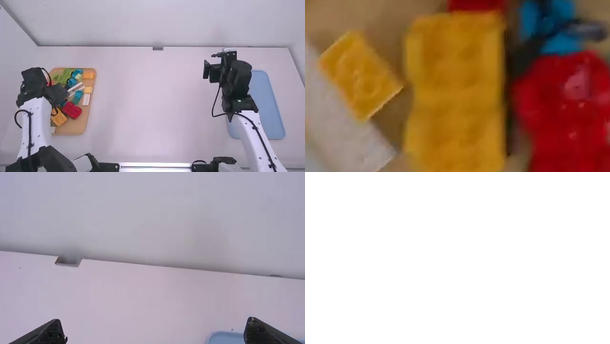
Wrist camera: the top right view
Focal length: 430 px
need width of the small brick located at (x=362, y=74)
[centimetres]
3.4
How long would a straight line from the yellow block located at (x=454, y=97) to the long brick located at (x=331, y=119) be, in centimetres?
8.6
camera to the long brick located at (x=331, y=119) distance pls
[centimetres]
26.9
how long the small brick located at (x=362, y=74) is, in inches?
1.9
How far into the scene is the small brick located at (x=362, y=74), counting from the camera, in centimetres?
26.2
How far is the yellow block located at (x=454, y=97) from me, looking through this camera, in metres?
0.245
